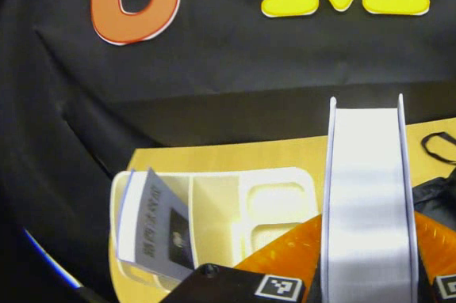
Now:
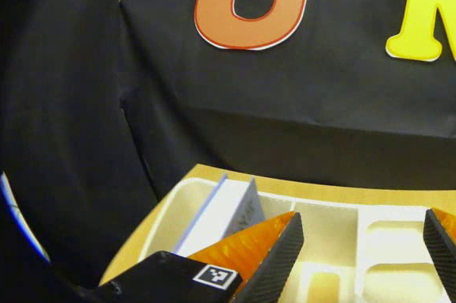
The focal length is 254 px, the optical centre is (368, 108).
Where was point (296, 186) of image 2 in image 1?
[220, 149]
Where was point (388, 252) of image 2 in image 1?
[270, 212]
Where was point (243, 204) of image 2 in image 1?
[153, 190]
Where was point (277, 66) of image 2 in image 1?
[170, 49]
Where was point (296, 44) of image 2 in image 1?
[181, 25]
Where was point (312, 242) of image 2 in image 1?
[225, 205]
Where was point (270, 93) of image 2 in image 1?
[171, 74]
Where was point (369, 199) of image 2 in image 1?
[283, 152]
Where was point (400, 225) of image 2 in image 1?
[276, 186]
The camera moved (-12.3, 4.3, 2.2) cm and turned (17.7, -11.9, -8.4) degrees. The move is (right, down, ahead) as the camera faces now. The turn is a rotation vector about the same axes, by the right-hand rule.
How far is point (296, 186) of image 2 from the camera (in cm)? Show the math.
In image 1: (220, 149)
Lens distortion: too large to triangulate
Estimated depth ≈ 56.4 cm
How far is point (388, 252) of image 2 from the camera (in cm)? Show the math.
In image 1: (270, 212)
Lens distortion: too large to triangulate
Estimated depth ≈ 23.5 cm
